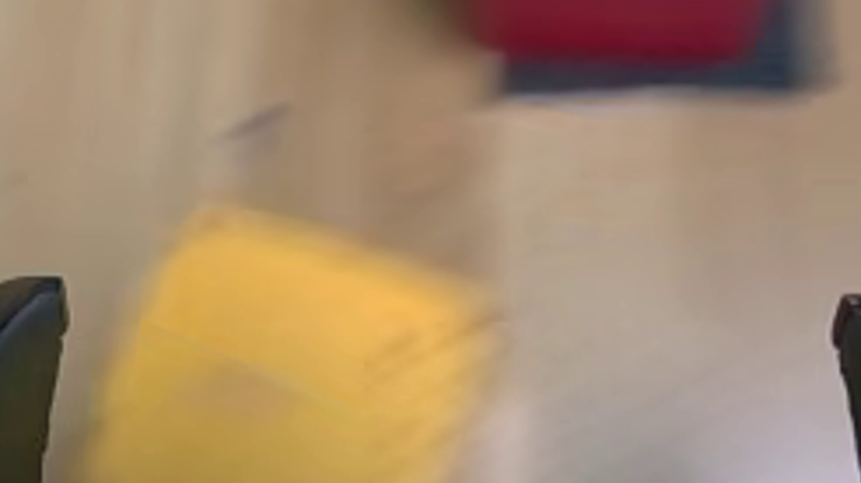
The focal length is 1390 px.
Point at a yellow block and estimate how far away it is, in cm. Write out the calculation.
Pixel: (288, 397)
Endpoints: (123, 351), (447, 473)
Span in pixels = sqrt((447 - 123)^2 + (473 - 351)^2) = 346 px
Physical span ≈ 3.9 cm
Depth = focal length * physical span / span in pixels = 1390 * 3.9 / 346 = 15.7 cm
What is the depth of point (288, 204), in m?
0.201
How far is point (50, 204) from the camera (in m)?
0.205
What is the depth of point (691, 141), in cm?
19.7
